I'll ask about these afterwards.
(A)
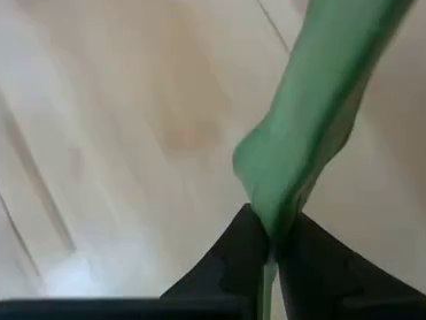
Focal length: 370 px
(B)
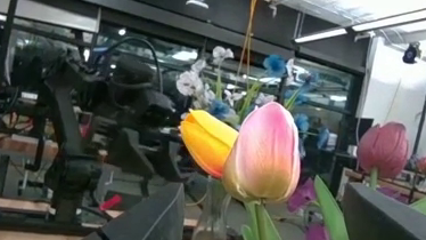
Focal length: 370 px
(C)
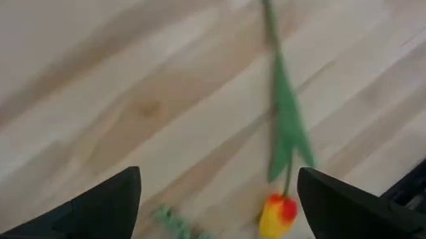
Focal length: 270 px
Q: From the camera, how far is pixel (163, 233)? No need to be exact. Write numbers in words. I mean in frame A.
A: Two hundred eleven millimetres.
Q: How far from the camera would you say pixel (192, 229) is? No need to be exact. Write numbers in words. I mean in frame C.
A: Two hundred seventy-eight millimetres.
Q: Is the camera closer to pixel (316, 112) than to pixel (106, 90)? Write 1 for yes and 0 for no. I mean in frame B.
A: 0
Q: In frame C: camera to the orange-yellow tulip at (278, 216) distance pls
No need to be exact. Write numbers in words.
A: Three hundred millimetres.
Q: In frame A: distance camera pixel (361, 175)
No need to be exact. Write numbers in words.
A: One hundred sixty millimetres.
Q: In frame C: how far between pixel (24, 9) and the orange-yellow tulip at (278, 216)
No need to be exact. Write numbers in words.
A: Three hundred millimetres.
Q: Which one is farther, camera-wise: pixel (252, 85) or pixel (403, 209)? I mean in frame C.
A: Pixel (252, 85).
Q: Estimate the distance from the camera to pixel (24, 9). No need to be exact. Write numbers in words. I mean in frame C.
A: One hundred seventy-three millimetres.
